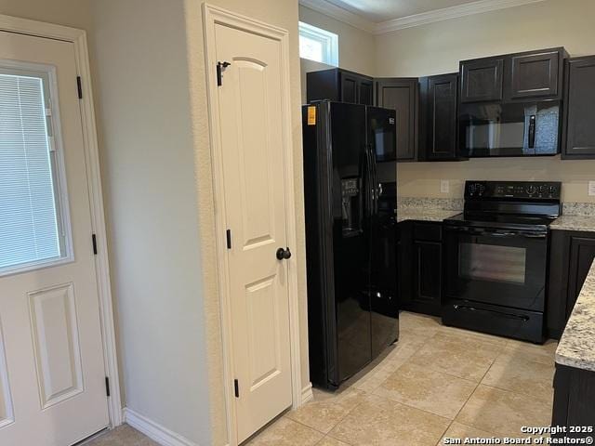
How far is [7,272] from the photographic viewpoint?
2096 mm

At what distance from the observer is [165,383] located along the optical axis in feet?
7.62

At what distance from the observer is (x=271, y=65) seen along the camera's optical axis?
91.4 inches

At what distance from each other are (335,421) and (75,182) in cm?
191

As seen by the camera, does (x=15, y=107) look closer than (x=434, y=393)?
Yes

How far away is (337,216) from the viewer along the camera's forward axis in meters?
2.69

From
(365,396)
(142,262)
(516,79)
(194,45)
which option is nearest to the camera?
(194,45)

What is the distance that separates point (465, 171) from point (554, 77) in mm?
1114

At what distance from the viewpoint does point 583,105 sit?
339 centimetres

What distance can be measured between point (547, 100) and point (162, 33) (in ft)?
9.69

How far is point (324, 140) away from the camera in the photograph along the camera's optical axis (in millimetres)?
2592

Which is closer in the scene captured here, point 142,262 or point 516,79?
point 142,262

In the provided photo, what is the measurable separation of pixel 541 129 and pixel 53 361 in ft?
12.3

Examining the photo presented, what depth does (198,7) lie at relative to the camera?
6.31 ft

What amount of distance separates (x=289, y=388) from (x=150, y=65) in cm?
190

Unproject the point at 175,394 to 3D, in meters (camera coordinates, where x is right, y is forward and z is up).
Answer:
(-0.62, 2.28, -0.87)

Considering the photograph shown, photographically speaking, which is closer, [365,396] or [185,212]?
[185,212]

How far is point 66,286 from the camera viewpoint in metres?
2.31

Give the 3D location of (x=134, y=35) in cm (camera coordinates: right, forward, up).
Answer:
(-77, 212, 89)

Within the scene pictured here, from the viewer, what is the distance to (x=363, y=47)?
4547 mm

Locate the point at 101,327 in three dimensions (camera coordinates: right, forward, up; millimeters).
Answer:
(-1076, 2467, -575)

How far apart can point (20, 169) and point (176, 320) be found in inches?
40.3

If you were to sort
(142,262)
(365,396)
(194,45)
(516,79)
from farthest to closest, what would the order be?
(516,79)
(365,396)
(142,262)
(194,45)
